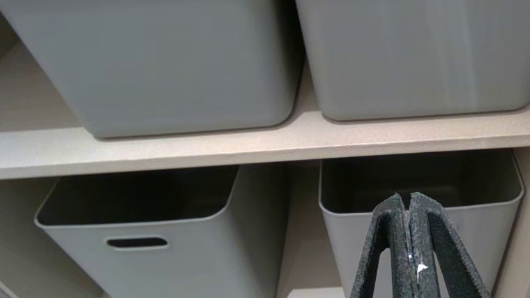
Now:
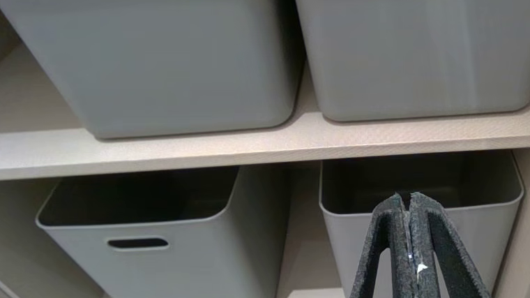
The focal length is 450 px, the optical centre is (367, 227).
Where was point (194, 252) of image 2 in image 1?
[193, 252]
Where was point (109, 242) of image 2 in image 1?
[108, 241]
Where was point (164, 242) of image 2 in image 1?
[164, 241]
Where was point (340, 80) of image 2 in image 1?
[340, 79]
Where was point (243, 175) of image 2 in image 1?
[242, 174]
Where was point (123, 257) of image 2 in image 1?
[122, 256]
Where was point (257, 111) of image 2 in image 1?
[257, 110]
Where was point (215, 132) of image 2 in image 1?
[214, 131]
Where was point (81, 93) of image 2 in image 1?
[79, 92]
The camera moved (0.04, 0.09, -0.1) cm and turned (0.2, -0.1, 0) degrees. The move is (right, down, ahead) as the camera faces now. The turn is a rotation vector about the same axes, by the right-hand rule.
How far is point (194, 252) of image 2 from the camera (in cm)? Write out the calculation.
In image 1: (193, 252)
Lens distortion: small
With the camera's turn undone = (193, 252) rotated by (-0.2, 0.1, 0) degrees = (194, 254)
Shift in y = 254 - 252 = 2 px, too small to triangulate
Depth by eye ≈ 60.3 cm
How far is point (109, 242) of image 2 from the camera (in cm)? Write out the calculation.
In image 1: (108, 241)
Lens distortion: small
With the camera's turn undone = (108, 241) rotated by (-0.2, 0.1, 0) degrees = (109, 243)
Shift in y = 243 - 242 = 1 px, too small to triangulate
Depth by eye ≈ 58.9 cm
